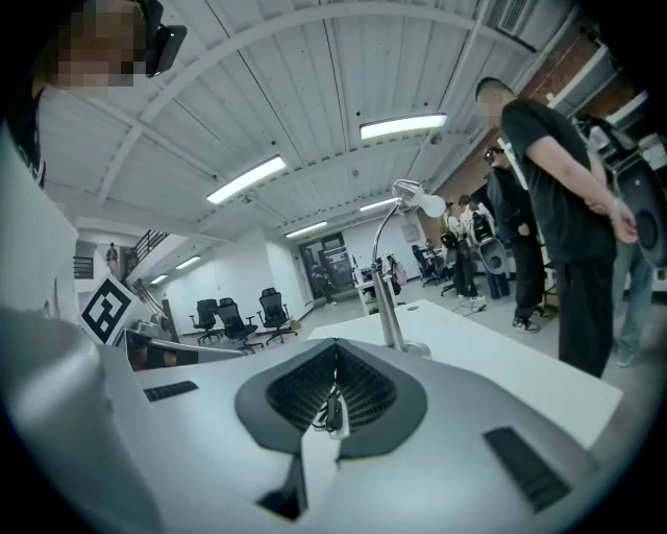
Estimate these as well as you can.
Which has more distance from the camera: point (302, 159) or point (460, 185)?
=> That's point (460, 185).
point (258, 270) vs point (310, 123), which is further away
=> The farther one is point (258, 270).
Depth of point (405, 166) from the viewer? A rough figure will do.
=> Its depth is about 2.9 metres.
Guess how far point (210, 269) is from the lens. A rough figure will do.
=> That's 3.7 metres.
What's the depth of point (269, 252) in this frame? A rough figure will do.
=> Around 3.8 metres.
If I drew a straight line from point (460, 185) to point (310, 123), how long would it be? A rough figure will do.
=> Somewhere around 3.2 metres.
